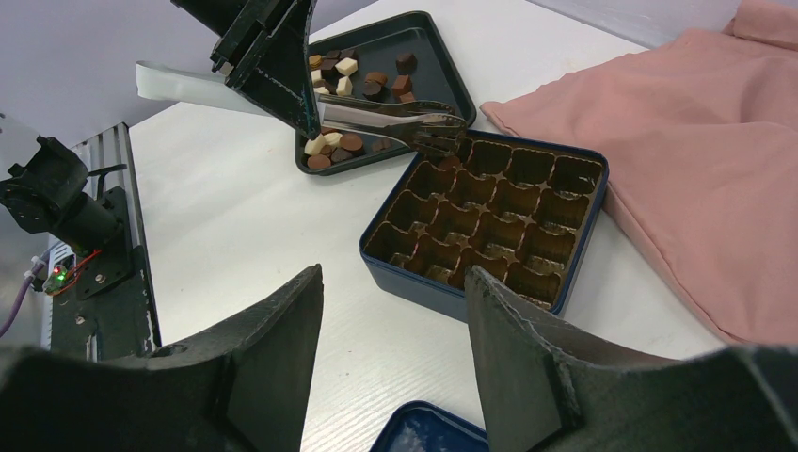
Input: Quick one: is the tray seen at x=497, y=214 right or left of the gripper in the frame?
Output: right
Input: Would the gripper's fingertips need to travel more than 8.1 inches in a straight line to reach the pink cloth seen at x=682, y=108?
Output: yep
Input: Would the gripper fingertips overshoot the tray seen at x=497, y=214 given a forward move of 20 inches?
Output: yep
